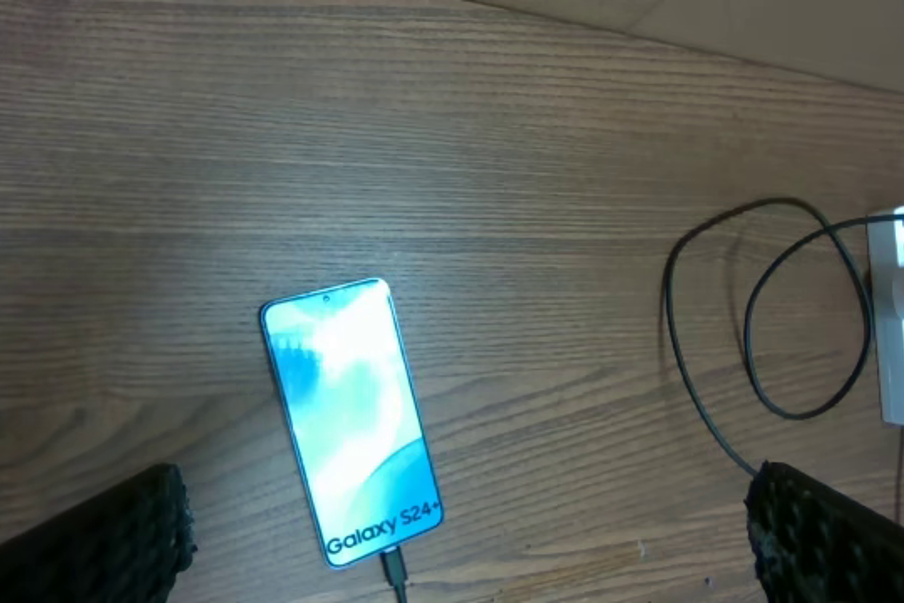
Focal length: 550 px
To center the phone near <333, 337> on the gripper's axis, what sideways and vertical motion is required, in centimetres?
left 6.8 cm, down 8.5 cm
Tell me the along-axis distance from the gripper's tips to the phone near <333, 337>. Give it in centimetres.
20.3 cm
